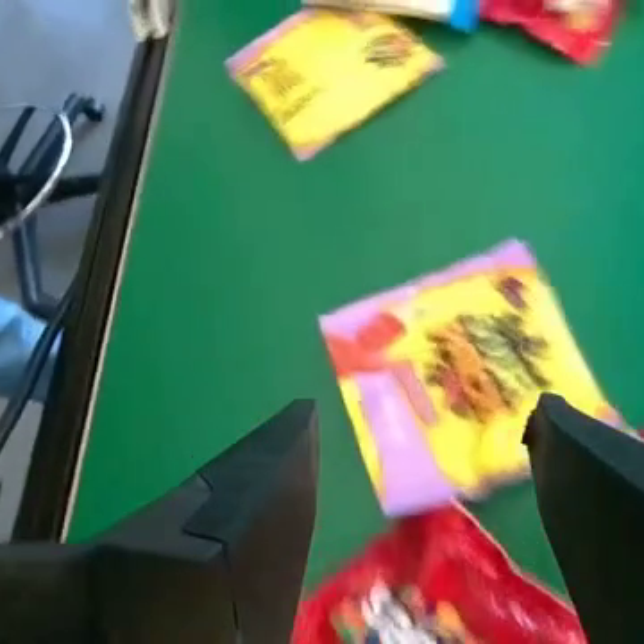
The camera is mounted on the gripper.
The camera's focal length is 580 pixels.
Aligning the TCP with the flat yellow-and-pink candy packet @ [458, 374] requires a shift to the right.
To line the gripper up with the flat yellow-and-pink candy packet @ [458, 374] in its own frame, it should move 1.7 cm right and 2.9 cm down.
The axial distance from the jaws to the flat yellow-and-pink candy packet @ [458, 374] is 8.2 cm.
